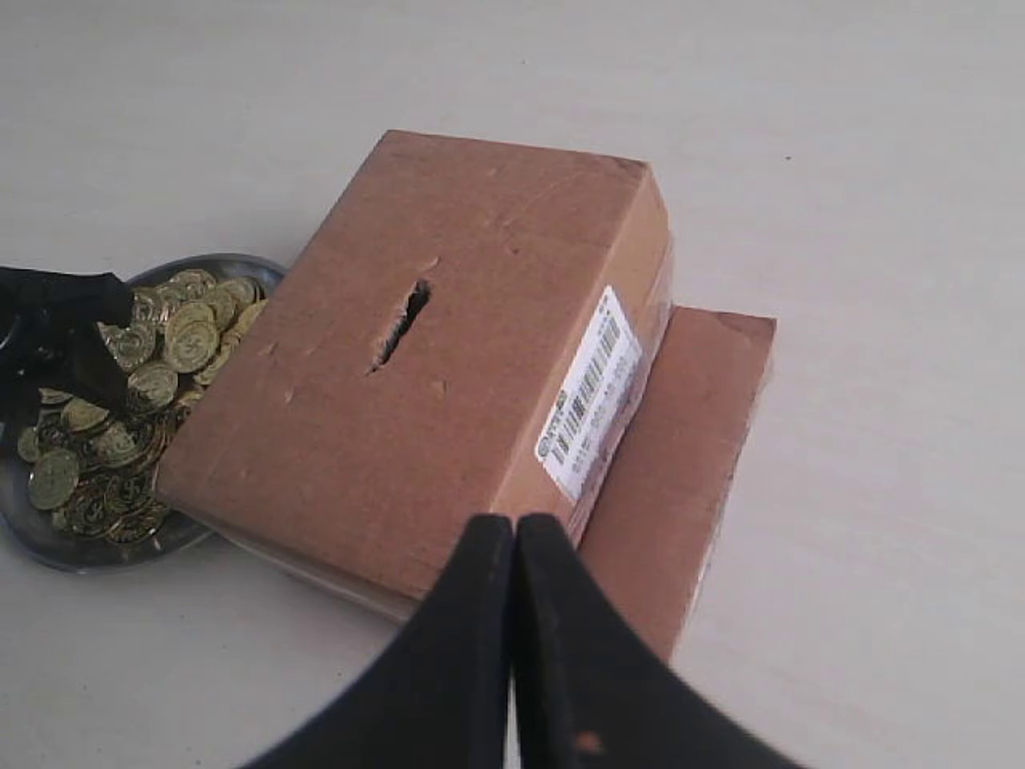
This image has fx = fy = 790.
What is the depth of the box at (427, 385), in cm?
31.8
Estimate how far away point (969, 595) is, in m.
0.30
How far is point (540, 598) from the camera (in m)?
0.09
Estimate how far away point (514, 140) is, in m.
0.51
